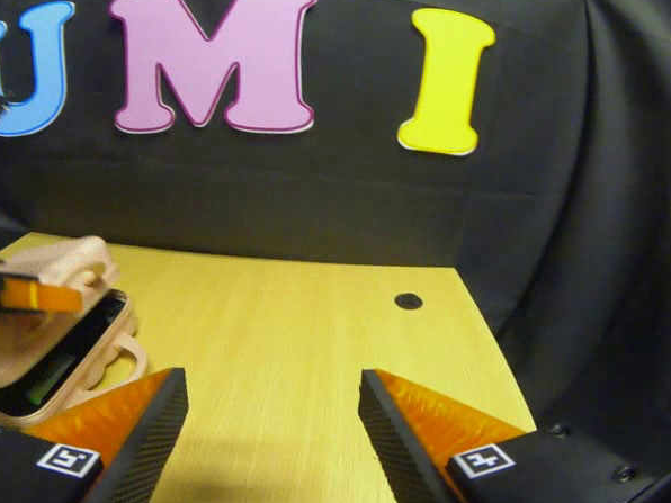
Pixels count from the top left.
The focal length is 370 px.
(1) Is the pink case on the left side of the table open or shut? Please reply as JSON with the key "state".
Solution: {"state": "open"}
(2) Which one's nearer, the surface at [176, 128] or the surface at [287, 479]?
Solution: Looks like the surface at [287, 479].
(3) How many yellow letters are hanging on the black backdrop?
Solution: There is one yellow letter on the backdrop.
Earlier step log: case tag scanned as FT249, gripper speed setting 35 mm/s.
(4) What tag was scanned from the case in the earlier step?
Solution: The tag scanned from the case was FT249.
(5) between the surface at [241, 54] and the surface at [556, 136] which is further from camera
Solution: The surface at [556, 136] is further.
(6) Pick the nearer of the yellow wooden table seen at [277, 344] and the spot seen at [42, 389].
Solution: The spot seen at [42, 389], by the look of it.
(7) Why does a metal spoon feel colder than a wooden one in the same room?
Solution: Metal conducts heat away from your hand faster than wood does, so it feels colder even at the same temperature.
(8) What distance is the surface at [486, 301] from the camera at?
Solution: Roughly 84.4 cm from the viewpoint.
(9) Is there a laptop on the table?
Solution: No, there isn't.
